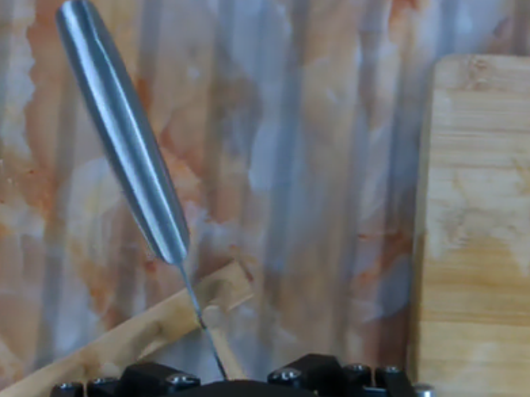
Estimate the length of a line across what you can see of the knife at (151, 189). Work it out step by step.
True span ≈ 1.9 cm
Opposite edges: (127, 200), (171, 182)
Apparent span = √((171 - 127)² + (200 - 182)²) = 48 px
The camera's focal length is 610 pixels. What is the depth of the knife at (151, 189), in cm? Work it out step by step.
Depth = focal length · true span / apparent span = 610 · 1.9 / 48 = 24.1 cm
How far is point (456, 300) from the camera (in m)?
0.321
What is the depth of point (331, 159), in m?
0.337
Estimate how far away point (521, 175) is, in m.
0.320
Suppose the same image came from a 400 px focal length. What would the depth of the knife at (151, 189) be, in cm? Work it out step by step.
Depth = focal length · true span / apparent span = 400 · 1.9 / 48 = 15.8 cm
